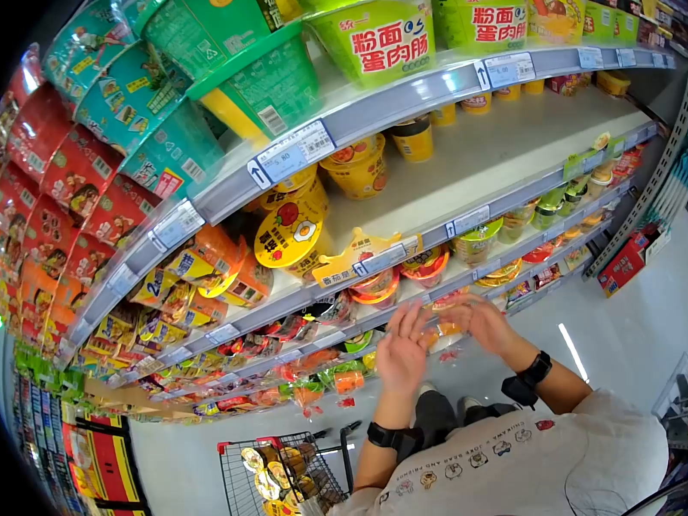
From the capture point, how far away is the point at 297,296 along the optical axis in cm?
51.5

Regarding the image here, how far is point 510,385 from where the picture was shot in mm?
318

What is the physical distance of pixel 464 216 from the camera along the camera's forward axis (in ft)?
1.421

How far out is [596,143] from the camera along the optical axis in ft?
1.091

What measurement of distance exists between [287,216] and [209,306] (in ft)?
0.881

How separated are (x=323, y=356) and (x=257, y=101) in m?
0.837

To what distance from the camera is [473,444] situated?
0.225m

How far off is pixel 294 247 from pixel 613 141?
771 mm

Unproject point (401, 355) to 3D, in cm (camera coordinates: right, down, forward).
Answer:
(8.6, 15.2, 38.6)

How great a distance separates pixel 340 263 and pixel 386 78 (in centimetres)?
30.3

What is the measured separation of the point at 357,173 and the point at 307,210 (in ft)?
0.394

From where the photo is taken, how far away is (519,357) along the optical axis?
0.341m

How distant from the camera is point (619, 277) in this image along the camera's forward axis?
0.834m

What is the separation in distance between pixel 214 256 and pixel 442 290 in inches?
22.11

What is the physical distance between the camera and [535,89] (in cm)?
50.7

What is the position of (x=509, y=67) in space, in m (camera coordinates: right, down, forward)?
(0.185, -0.227, 0.204)

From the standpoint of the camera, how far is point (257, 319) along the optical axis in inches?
20.99

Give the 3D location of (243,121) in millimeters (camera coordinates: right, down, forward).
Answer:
(-108, -141, 238)
